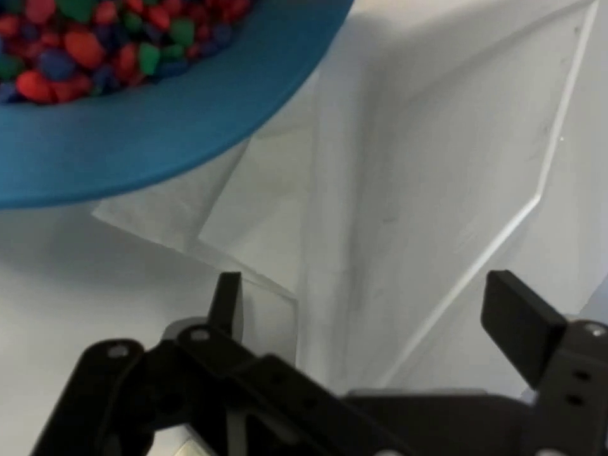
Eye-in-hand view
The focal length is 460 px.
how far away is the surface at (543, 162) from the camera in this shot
About 411mm
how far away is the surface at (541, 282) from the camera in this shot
About 535mm
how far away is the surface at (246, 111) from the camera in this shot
About 111mm
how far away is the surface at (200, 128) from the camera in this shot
About 107mm
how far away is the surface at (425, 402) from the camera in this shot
About 95mm
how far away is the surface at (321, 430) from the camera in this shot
About 76mm
